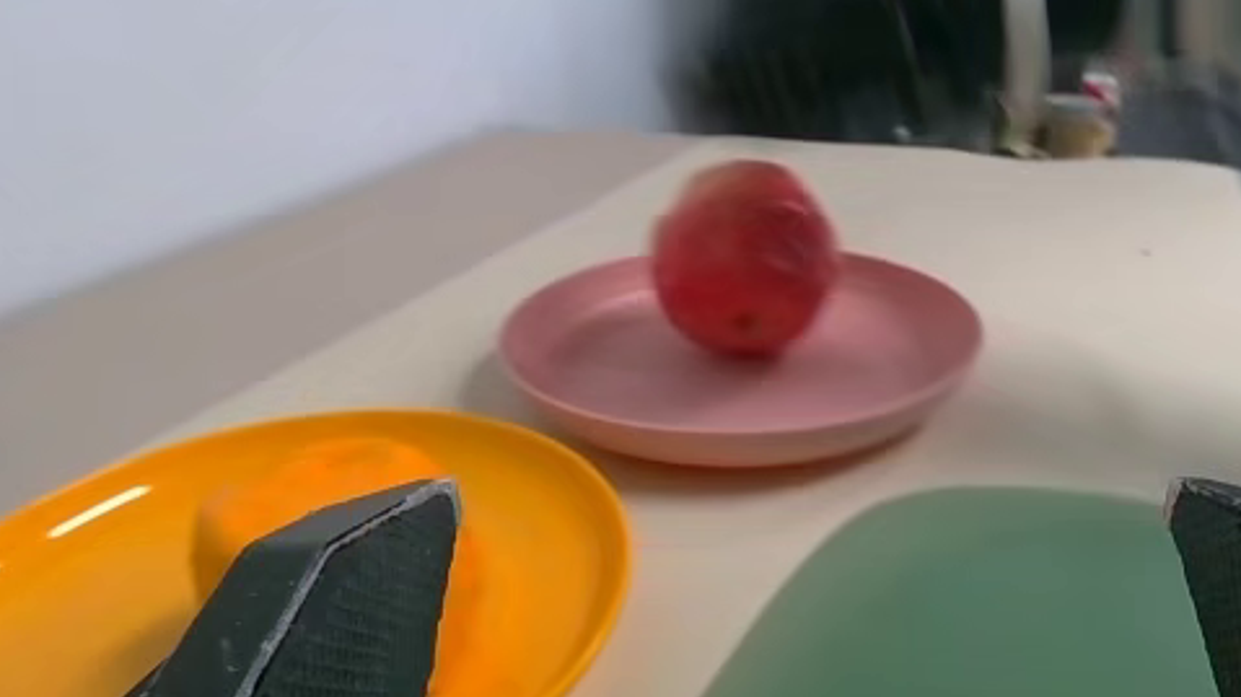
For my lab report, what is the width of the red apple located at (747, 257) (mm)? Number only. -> 68
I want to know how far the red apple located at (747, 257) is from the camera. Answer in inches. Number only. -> 15
